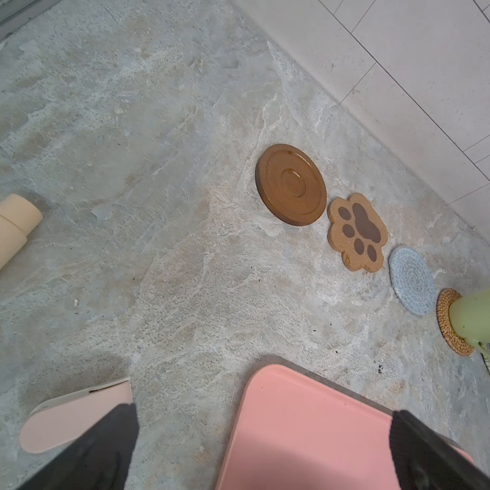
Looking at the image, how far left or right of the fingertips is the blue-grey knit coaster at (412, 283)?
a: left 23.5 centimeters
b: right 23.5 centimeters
b: right 23.5 centimeters
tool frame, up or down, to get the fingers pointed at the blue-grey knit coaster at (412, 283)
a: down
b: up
a: down
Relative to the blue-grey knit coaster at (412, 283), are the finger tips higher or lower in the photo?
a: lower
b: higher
a: lower
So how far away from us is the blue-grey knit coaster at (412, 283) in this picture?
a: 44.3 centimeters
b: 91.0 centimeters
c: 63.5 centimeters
a: 44.3 centimeters
